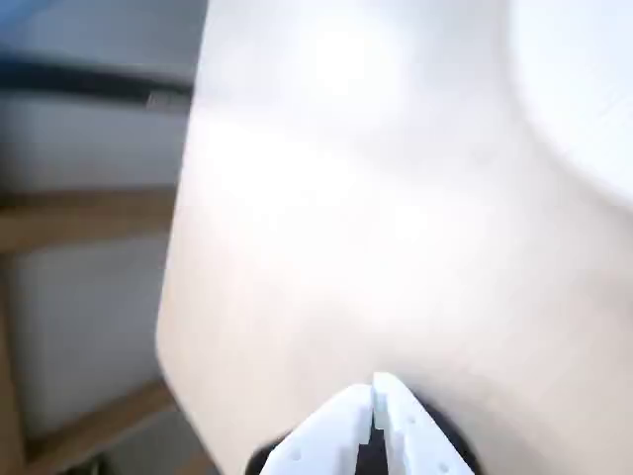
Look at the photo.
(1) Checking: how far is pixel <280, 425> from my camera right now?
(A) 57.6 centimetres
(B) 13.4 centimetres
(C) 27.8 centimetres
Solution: C
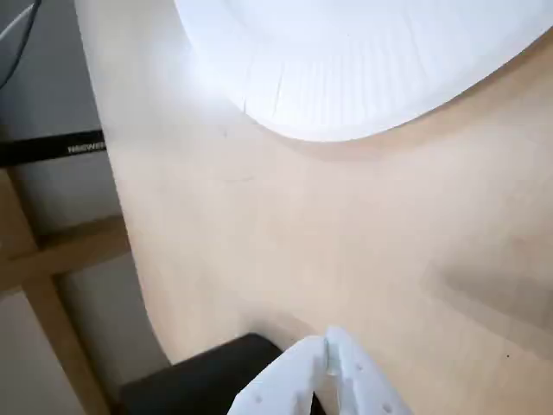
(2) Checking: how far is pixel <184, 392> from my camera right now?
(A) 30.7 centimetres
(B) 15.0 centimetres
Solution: B
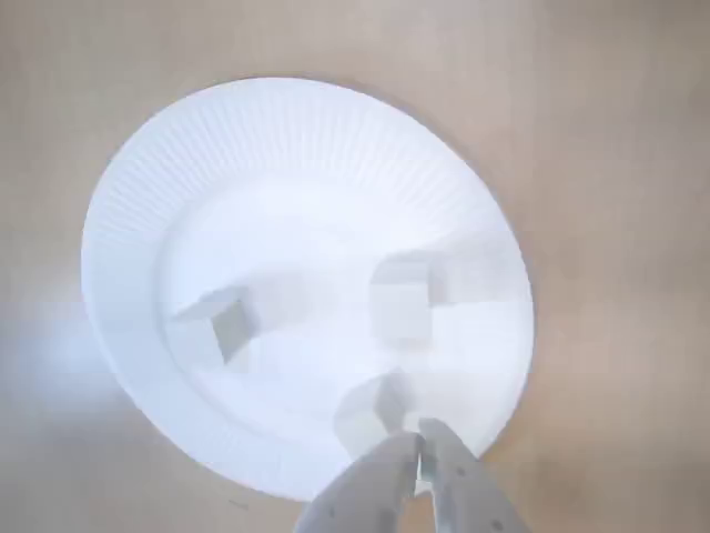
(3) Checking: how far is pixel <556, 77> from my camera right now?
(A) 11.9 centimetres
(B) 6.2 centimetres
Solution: A
